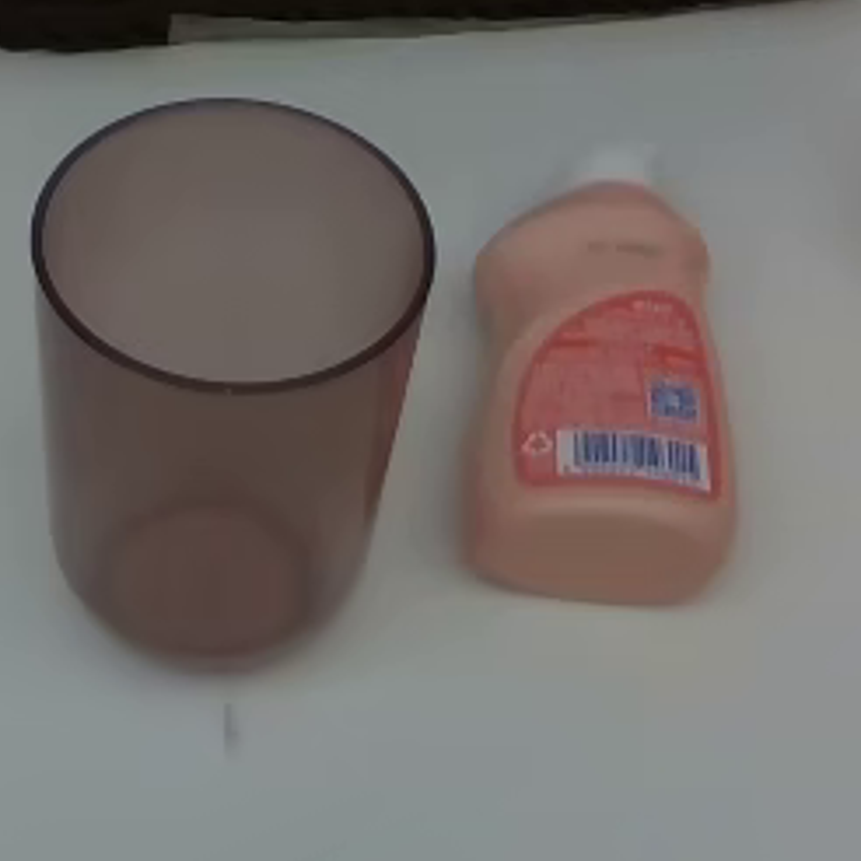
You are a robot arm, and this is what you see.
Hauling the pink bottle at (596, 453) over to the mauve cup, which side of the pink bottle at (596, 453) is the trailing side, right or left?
right

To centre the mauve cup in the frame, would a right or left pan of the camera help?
left

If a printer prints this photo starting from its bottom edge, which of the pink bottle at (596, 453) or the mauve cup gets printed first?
the pink bottle

